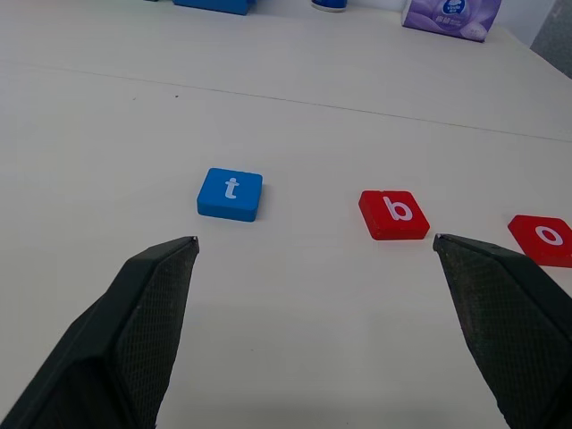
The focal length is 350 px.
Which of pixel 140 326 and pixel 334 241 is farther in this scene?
pixel 334 241

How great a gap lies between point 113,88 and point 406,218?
0.25 meters

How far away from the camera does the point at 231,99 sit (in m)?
0.30

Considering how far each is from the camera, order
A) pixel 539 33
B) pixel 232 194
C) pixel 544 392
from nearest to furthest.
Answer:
pixel 544 392
pixel 232 194
pixel 539 33

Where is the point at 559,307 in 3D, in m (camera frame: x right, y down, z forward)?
(0.050, 0.017, 0.063)

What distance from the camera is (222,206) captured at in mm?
190

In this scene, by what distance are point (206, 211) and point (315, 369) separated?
3.93 inches

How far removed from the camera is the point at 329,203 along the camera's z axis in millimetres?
219

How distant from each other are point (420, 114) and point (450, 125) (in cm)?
2.8

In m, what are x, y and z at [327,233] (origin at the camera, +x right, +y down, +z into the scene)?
(0.026, 0.011, 0.201)

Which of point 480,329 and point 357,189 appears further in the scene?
point 357,189

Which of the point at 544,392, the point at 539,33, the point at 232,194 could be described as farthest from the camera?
the point at 539,33

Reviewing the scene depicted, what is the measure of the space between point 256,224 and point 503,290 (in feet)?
0.46

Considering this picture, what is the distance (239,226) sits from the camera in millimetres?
195

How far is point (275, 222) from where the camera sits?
20.2 centimetres

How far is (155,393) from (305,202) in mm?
157

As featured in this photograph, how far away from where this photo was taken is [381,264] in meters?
0.19

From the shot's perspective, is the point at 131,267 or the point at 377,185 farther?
the point at 377,185

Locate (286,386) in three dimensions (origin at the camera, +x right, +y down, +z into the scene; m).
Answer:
(0.002, 0.065, 0.131)

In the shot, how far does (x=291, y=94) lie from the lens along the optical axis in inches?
12.54

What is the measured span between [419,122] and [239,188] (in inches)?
7.73

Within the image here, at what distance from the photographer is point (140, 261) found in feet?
0.25

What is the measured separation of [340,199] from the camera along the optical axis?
223mm
